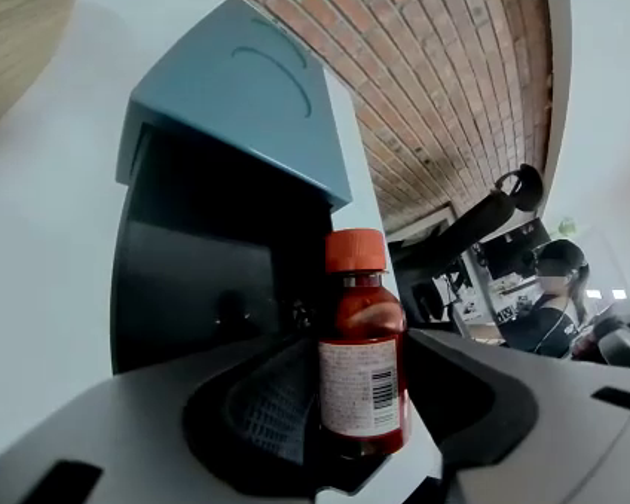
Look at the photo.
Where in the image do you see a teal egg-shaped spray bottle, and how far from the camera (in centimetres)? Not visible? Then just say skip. skip
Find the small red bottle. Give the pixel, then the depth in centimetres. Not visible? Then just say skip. (360, 356), 8.8 cm
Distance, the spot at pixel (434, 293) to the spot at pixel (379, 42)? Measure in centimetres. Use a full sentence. In the real scene, the spot at pixel (434, 293) and the spot at pixel (379, 42) are separated by 128.1 cm, point to point.
